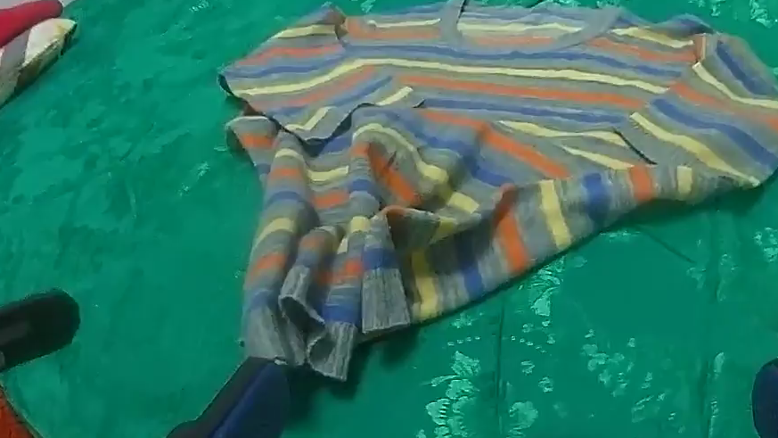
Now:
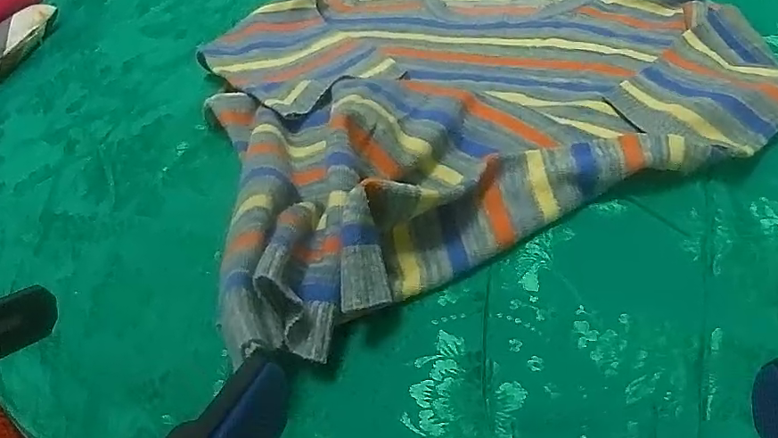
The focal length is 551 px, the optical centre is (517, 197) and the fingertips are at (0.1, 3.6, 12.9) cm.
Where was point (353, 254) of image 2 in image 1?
[374, 277]
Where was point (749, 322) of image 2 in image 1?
[751, 346]
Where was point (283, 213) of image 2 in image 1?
[306, 236]
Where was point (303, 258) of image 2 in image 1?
[325, 280]
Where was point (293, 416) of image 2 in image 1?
[311, 429]
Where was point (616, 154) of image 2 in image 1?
[626, 185]
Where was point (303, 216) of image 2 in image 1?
[324, 239]
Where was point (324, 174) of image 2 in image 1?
[345, 199]
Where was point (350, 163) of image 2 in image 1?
[371, 190]
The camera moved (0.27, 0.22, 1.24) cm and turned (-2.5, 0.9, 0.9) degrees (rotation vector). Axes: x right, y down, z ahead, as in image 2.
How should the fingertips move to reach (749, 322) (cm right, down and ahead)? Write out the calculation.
Same point in image 1: (751, 346)
Lens distortion: too large to triangulate
Depth ≈ 25.3 cm
Right of the camera ≈ 11.6 cm
Down from the camera ≈ 6.3 cm
Offset = (right, down, depth) − fingertips = (11.6, 6.3, 25.3) − (0.1, 3.6, 12.9) = (11.5, 2.7, 12.4) cm
Between the fingers? no
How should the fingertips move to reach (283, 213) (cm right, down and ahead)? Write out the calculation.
Same point in image 1: (306, 236)
Lens distortion: too large to triangulate
Depth ≈ 27.9 cm
Right of the camera ≈ -12.7 cm
Down from the camera ≈ 0.9 cm
Offset = (right, down, depth) − fingertips = (-12.7, 0.9, 27.9) − (0.1, 3.6, 12.9) = (-12.8, -2.7, 15.0) cm
Between the fingers? no
